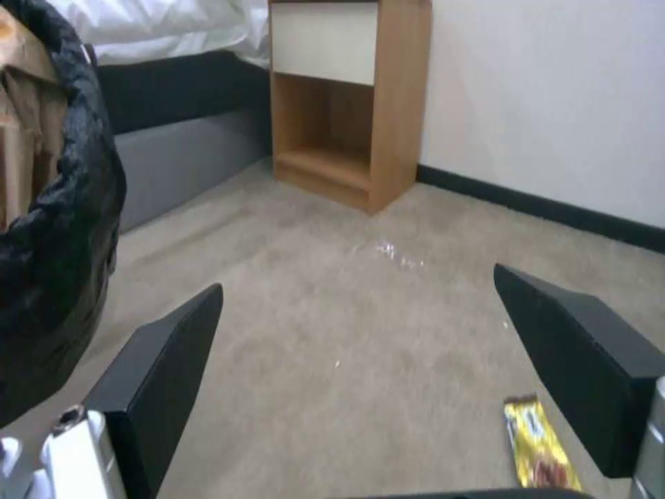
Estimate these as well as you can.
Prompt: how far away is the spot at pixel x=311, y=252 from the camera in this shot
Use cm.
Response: Approximately 83.4 cm

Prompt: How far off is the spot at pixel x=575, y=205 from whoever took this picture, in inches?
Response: Approximately 37.9 in

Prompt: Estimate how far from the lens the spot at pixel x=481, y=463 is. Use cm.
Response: Approximately 44.0 cm

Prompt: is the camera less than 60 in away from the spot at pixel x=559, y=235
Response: Yes

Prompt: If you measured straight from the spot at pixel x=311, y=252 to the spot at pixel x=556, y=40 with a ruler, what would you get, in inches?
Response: Approximately 30.3 in

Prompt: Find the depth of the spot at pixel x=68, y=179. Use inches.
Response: Approximately 10.3 in

